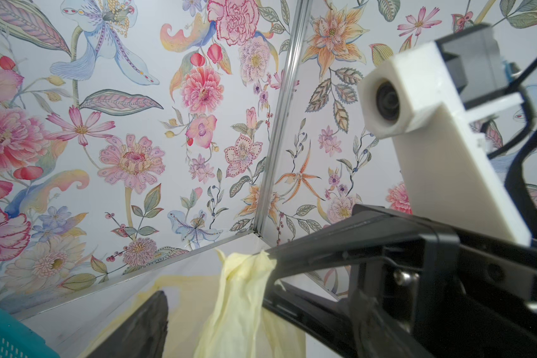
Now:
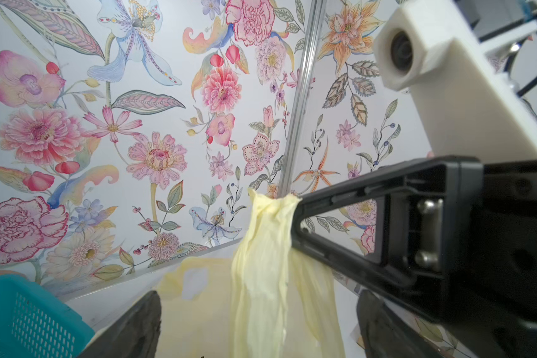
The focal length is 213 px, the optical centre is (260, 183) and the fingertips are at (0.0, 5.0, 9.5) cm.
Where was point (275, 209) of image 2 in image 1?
[246, 272]
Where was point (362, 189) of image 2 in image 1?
[340, 253]
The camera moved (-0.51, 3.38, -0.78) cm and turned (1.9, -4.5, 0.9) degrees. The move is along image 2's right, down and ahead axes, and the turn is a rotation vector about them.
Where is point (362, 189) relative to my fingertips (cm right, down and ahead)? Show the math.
In image 1: (340, 253)
Lens distortion: small
Corrected for the turn = (340, 253) rotated by (-1.9, 4.5, -0.9) degrees = (362, 262)
Shift in y = 262 - 189 = 73 px
Pixels from centre = 262 - 183 = 79 px
Depth = (focal length · move down - pixels from centre · move ahead) / shift = (213 · 3.38 - 79 · (-0.78)) / 73 = (719.94 - (-61.62)) / 73 = 781.56 / 73 = 10.7 cm
Right of the camera = (x - centre x) · depth / focal length = (362 - 260) · 10.7 / 213 = 5.1 cm
Down from the camera = (y - centre y) · depth / focal length = (189 - 183) · 10.7 / 213 = 0.3 cm
Offset = (right, down, depth) - fingertips = (5.1, 0.3, 10.7) - (0.0, 5.0, 9.5) = (5.1, -4.7, 1.2) cm
Between the fingers? no
